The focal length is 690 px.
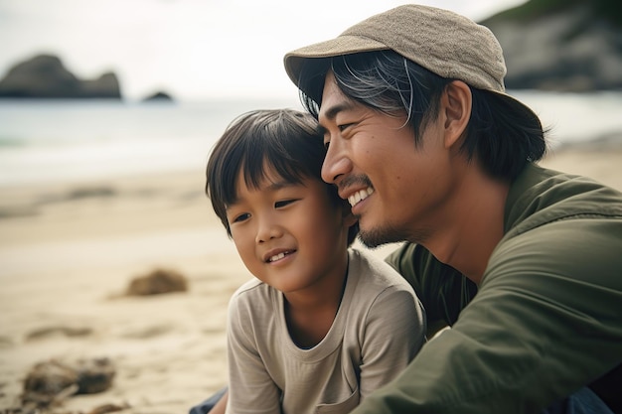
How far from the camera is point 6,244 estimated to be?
8.27m

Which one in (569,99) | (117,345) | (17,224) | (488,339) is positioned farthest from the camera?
(569,99)

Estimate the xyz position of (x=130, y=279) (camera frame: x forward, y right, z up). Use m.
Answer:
(5.96, -1.57, -0.63)

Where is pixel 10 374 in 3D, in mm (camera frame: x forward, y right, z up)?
(3904, -1711, -956)

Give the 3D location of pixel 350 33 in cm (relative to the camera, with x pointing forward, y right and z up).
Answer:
(224, 13, 57)

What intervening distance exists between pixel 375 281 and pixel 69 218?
8.41 meters

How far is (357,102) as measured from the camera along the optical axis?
218cm

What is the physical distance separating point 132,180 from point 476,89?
12165mm

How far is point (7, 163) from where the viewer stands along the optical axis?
16797 millimetres

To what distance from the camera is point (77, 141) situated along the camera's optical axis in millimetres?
22734

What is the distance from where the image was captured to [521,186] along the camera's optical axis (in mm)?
2152

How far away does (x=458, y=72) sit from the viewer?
83.7 inches

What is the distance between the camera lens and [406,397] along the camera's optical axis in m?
1.30

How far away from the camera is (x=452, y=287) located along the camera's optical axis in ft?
8.43

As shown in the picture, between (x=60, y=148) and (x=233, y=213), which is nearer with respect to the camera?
(x=233, y=213)

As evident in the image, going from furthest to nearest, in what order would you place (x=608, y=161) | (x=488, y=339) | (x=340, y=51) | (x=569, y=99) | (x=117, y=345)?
(x=569, y=99) > (x=608, y=161) > (x=117, y=345) > (x=340, y=51) > (x=488, y=339)

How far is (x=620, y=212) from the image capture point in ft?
5.74

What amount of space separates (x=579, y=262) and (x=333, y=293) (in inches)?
39.4

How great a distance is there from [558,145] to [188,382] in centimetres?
1344

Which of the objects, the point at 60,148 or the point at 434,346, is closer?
the point at 434,346

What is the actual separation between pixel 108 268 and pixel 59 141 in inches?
668

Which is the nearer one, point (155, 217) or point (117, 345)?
point (117, 345)

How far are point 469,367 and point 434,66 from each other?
3.52ft
